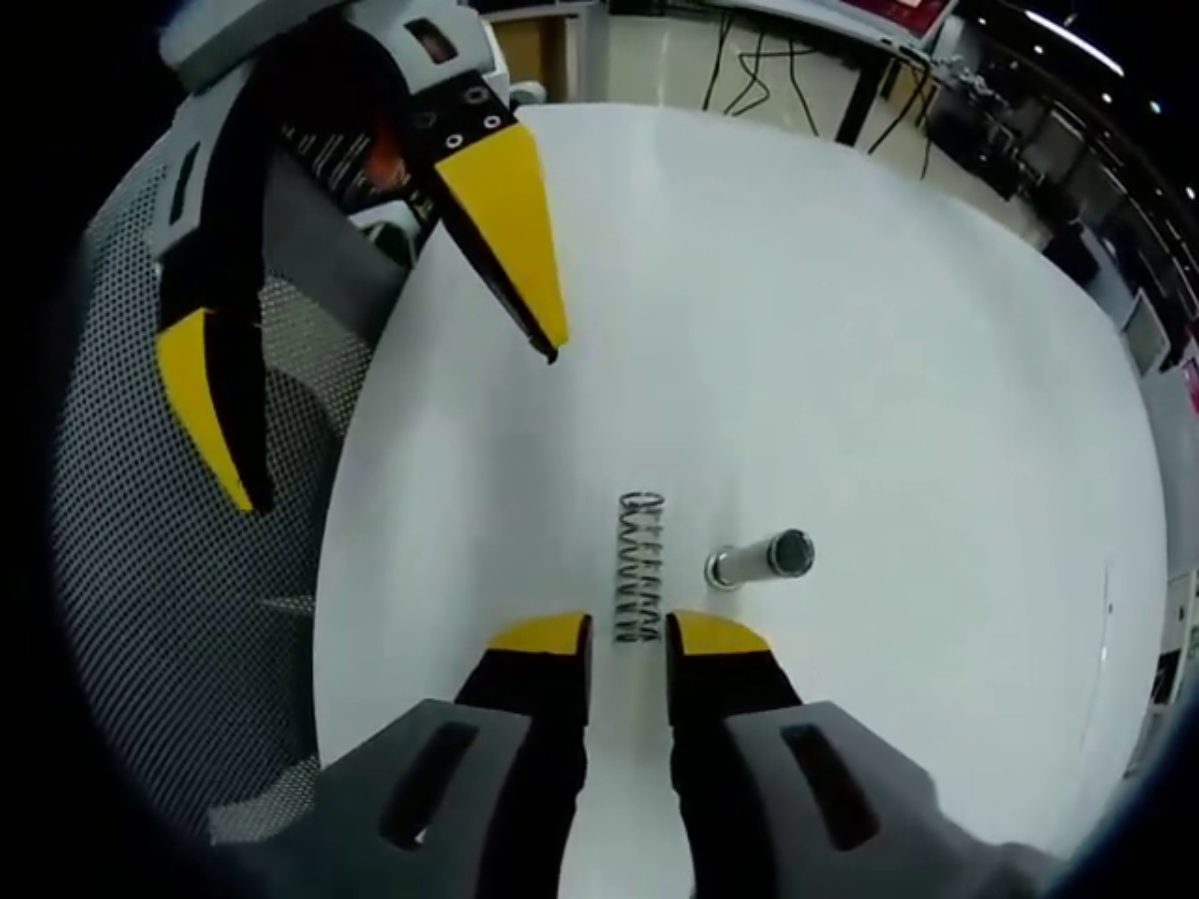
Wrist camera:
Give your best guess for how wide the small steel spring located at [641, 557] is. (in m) 0.016 m
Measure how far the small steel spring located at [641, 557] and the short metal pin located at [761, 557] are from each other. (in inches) 2.2 in
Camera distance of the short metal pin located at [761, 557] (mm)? 87 mm
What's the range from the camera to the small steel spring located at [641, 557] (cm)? 13.5 cm
